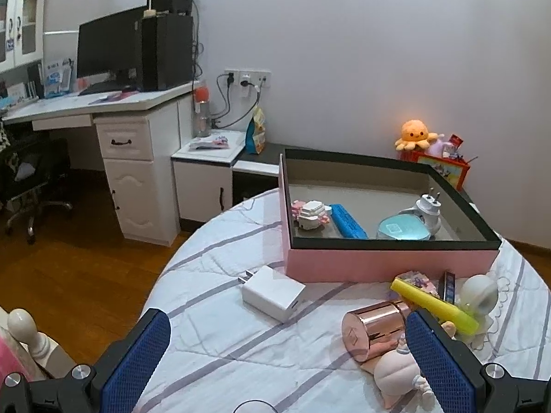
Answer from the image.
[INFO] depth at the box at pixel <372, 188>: 48.9 cm
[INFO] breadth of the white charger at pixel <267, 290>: 4.2 cm
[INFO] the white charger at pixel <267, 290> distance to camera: 26.2 cm
